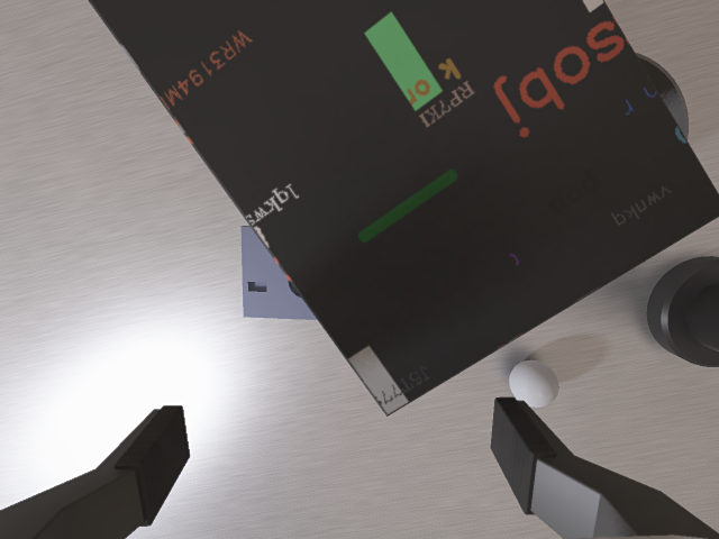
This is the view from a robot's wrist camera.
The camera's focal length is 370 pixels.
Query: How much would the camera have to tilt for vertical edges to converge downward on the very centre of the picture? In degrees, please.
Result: 9
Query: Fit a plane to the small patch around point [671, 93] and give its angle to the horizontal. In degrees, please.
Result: 81
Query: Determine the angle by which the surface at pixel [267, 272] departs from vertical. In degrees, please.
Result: 90
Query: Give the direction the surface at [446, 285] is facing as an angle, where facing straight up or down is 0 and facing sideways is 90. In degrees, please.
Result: 0
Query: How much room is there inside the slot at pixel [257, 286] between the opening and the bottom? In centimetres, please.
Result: 0.5
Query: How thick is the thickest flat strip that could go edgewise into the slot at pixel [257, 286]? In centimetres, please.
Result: 0.9
